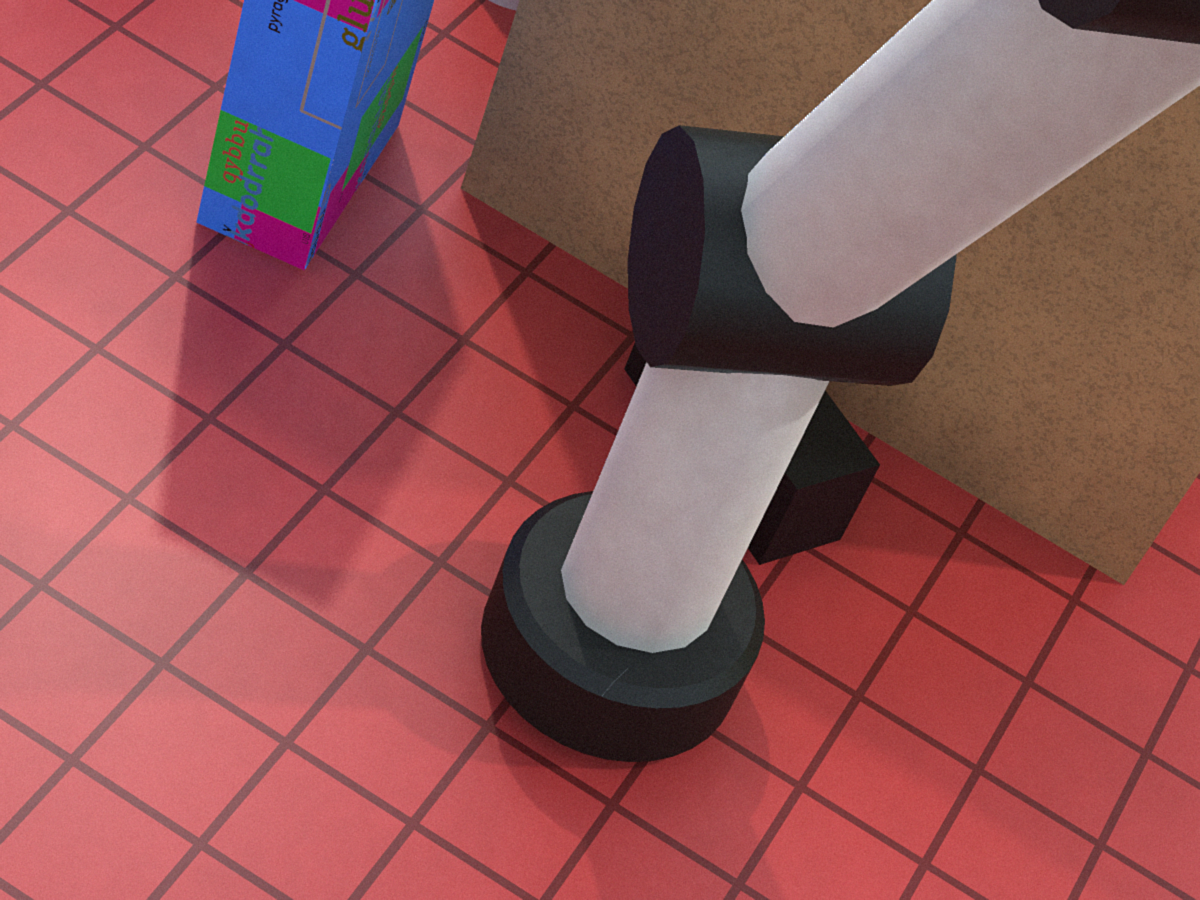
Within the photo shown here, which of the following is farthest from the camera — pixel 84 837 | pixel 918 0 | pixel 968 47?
pixel 918 0

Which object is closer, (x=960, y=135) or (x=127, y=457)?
(x=960, y=135)

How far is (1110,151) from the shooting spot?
76.6 centimetres

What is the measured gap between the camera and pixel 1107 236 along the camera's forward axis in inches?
30.85

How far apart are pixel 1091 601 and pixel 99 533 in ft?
1.044

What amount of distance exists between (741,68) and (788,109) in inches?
0.76

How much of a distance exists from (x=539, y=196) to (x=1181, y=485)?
23.2 cm

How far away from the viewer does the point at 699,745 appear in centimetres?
77.0

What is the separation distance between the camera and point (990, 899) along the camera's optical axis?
29.98 inches

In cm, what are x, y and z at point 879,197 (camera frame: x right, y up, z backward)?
(6.0, 5.4, -56.3)

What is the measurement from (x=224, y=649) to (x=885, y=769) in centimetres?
19.9

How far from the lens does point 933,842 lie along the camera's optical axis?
769 mm

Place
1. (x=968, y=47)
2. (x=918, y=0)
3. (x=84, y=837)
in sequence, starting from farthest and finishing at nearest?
(x=918, y=0), (x=84, y=837), (x=968, y=47)

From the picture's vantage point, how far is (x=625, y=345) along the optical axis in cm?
87.1

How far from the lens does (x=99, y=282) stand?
2.711ft

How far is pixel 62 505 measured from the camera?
76.5 cm

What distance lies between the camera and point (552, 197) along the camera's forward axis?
0.882m

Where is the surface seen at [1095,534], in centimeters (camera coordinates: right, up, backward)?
(16.1, -2.7, -85.3)

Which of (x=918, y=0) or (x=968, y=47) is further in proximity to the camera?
(x=918, y=0)

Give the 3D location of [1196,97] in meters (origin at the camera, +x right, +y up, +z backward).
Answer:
(0.168, 0.100, -0.742)

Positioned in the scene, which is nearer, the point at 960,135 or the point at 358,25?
the point at 960,135

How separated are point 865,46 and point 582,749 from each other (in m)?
0.226

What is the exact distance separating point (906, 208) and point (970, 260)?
0.257 metres
